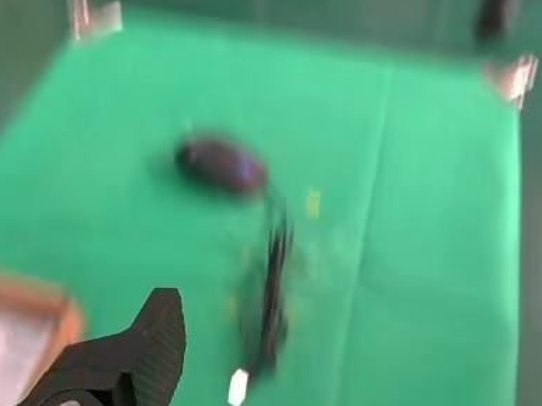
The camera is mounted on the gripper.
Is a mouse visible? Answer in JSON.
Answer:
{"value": true}
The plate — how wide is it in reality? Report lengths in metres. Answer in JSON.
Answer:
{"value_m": null}
